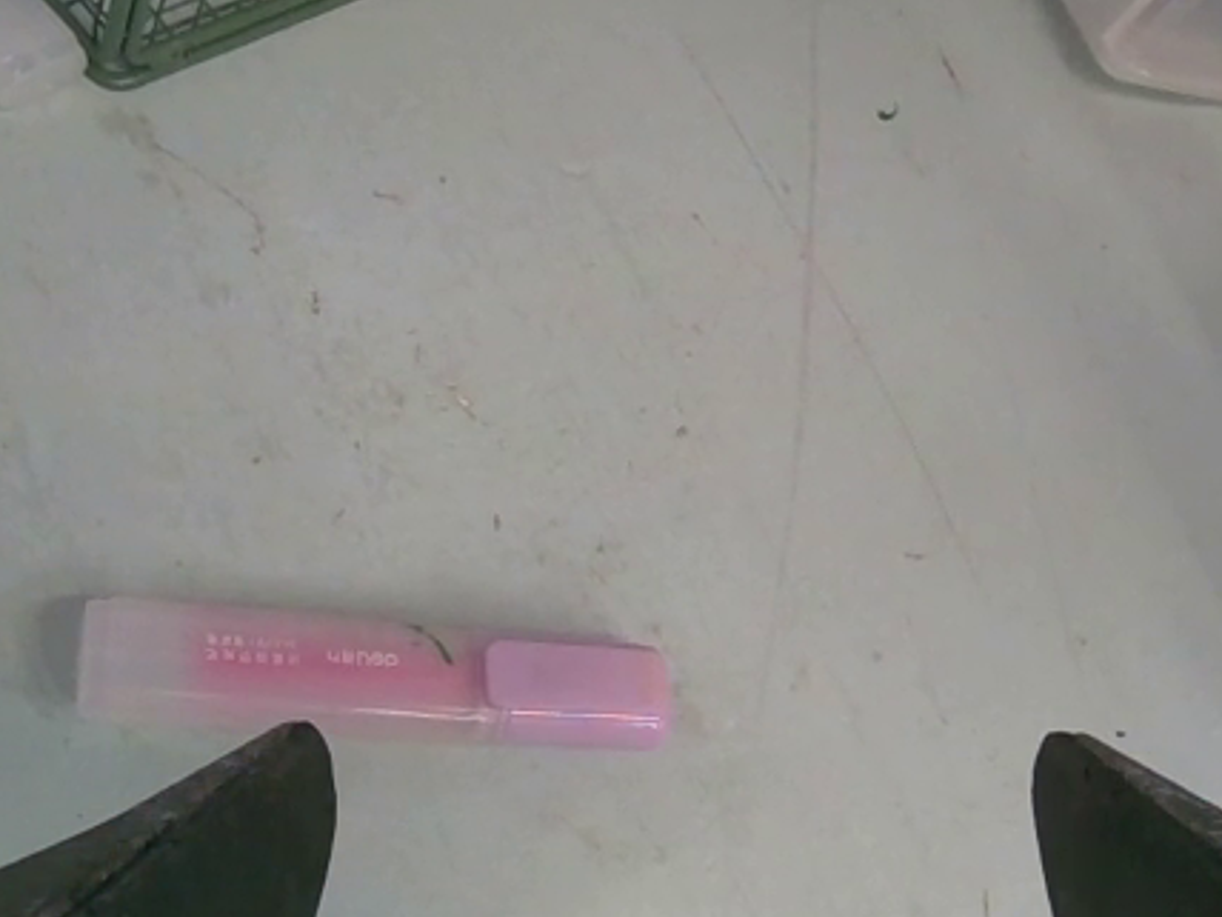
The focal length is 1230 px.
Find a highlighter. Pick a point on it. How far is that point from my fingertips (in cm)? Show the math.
Where the fingertips would meet: at (675, 765), depth: about 14.9 cm
Highlighter: at (372, 681), depth: about 23.6 cm
Ahead = object depth - fingertip depth = 23.6 - 14.9 = 8.7 cm
Right of the fingertips: about -5.9 cm
Down from the fingertips: about -0.6 cm
Straight-line distance = sqrt(ahead^2 + right^2 + down^2) = sqrt(8.7^2 + (-5.9)^2 + (-0.6)^2) = 10.5 cm
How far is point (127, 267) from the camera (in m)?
0.253
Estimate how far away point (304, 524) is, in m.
0.254
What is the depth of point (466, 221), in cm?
30.1
